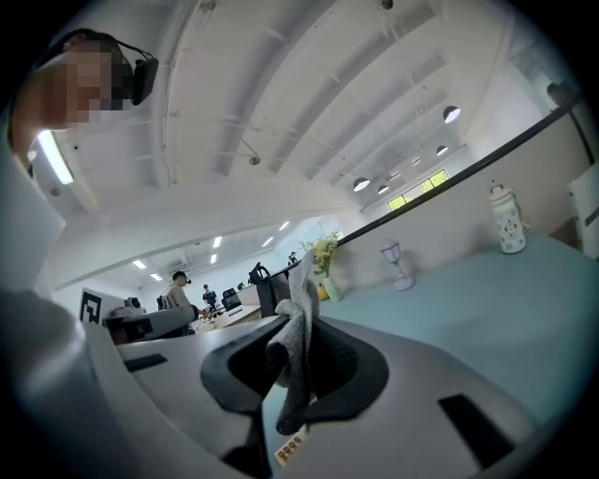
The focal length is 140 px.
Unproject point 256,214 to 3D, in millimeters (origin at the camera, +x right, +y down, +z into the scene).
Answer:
(-920, -740, 3145)

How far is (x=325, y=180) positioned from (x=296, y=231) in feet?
7.954

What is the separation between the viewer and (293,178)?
440.5 centimetres

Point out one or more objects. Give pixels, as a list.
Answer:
- grey cloth [299, 346]

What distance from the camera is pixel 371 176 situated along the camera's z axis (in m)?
5.322

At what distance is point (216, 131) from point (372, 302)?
10.424 feet

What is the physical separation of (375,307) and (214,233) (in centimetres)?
275.4

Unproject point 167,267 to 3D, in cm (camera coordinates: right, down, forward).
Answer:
(-453.9, 71.2, 388.8)

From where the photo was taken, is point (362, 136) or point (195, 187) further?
point (362, 136)

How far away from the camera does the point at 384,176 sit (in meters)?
5.026

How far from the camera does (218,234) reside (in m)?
2.507

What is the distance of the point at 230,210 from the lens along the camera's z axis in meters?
2.770

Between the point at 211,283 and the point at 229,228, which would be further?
the point at 211,283

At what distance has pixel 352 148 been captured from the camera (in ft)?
12.989

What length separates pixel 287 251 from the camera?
18.201 ft

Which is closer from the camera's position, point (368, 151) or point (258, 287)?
point (258, 287)

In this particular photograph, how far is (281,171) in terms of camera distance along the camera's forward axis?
4048 mm

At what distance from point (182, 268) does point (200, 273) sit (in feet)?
2.340
